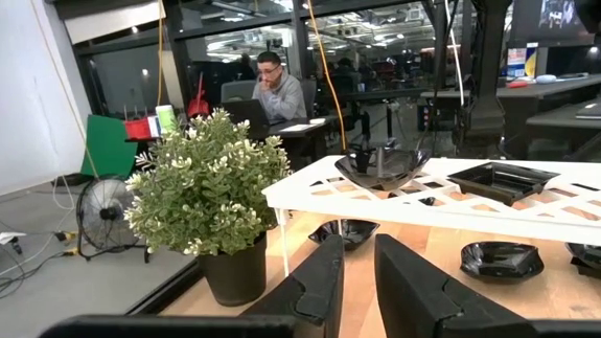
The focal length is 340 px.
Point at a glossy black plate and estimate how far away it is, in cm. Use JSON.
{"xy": [497, 262], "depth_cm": 39.0}
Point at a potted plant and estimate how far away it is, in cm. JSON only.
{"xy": [199, 212], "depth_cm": 31.1}
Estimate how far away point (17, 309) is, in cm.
201.0
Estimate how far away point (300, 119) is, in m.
2.67
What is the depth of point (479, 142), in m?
0.67
